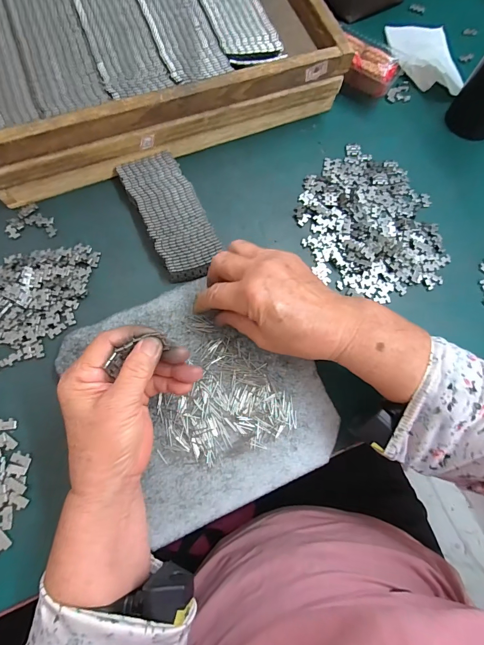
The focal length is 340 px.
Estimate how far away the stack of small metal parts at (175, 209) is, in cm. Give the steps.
Endpoints: (142, 158), (203, 276)
Physical span ≈ 14.5 cm
Span in the image = √((203 - 142)² + (276 - 158)²) = 133 px
Depth = focal length · physical span / span in the image = 340 · 14.5 / 133 = 37.1 cm
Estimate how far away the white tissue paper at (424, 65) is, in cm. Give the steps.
Endpoints: (385, 27), (457, 94)
Physical span ≈ 12.8 cm
Span in the image = √((457 - 385)² + (94 - 27)²) = 98 px
Depth = focal length · physical span / span in the image = 340 · 12.8 / 98 = 44.4 cm
